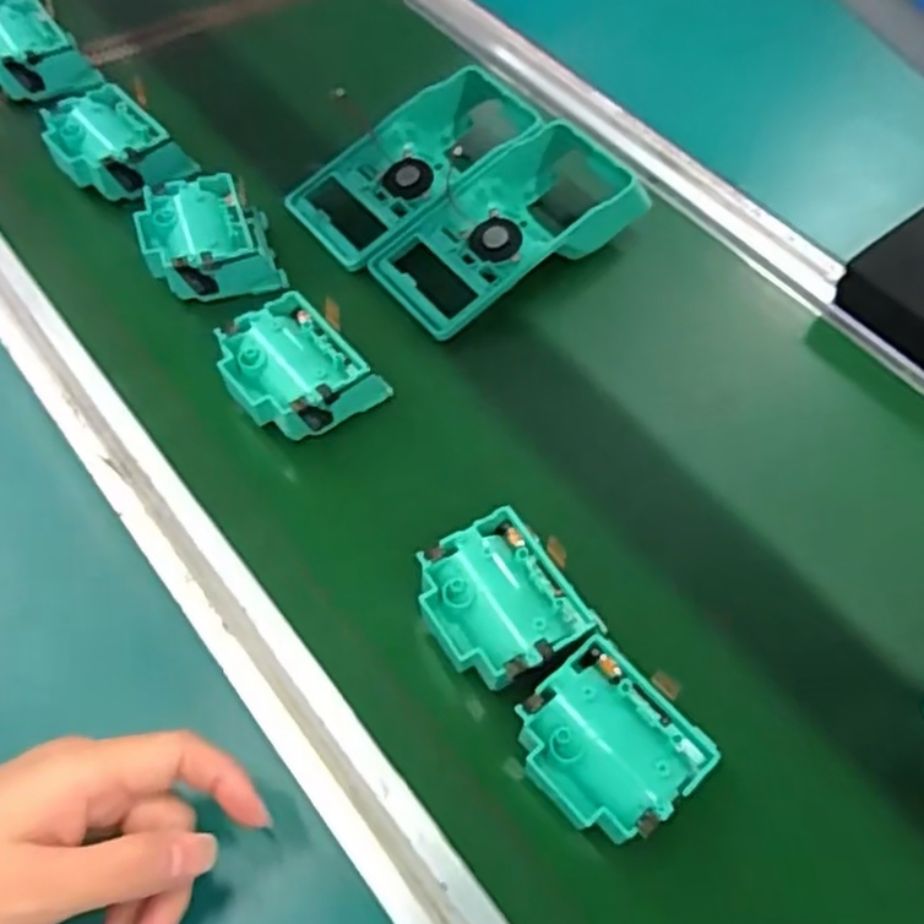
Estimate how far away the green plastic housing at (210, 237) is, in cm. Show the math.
Edges: (140, 252), (267, 225)
Physical span ≈ 8.2 cm
Span in pixels = √((267 − 140)² + (252 − 225)²) = 130 px
Focal length ≈ 840 px
Distance from the camera = focal length × physical span / span in pixels = 840 × 8.2 / 130 = 53.0 cm
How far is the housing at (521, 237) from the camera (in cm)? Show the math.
Edges: (398, 303), (616, 159)
Physical span ≈ 17.3 cm
Span in pixels = √((616 − 398)² + (303 − 159)²) = 261 px
Distance from the camera = focal length × physical span / span in pixels = 840 × 17.3 / 261 = 55.7 cm
